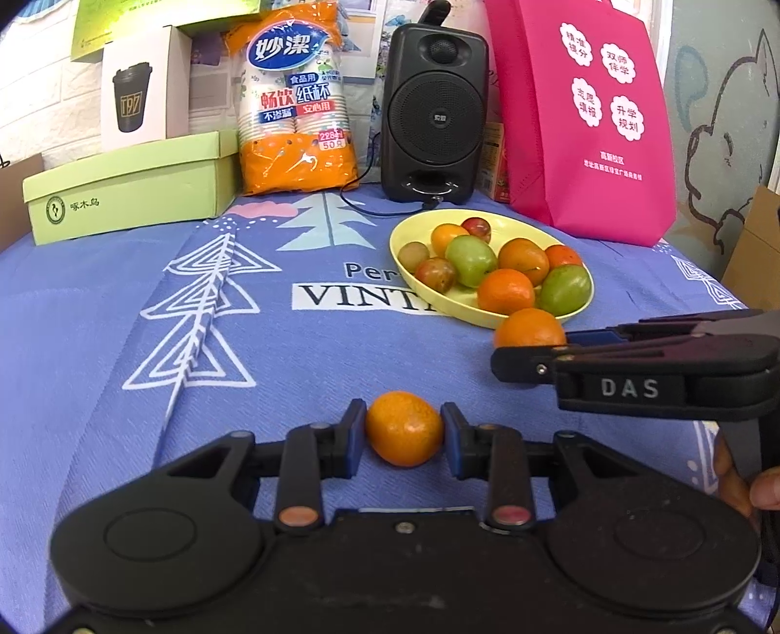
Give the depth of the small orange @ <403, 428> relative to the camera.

The small orange @ <403, 428> sits about 13.3 centimeters away.

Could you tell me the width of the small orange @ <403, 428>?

I'd estimate 3.3 centimeters.

